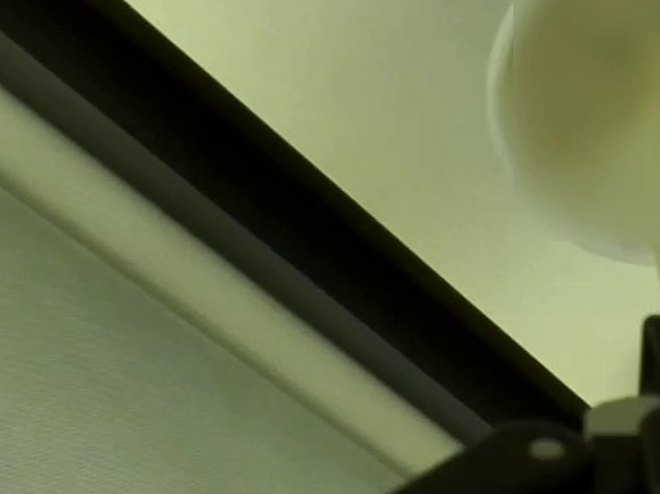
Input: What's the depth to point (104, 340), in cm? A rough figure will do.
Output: 36 centimetres
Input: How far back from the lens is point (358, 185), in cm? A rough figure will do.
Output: 36 centimetres
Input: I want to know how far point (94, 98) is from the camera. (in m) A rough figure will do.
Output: 0.69 metres
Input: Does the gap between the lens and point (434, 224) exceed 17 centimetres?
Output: yes
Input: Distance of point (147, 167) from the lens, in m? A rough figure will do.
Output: 0.70 metres
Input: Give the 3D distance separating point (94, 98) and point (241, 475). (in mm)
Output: 387 millimetres
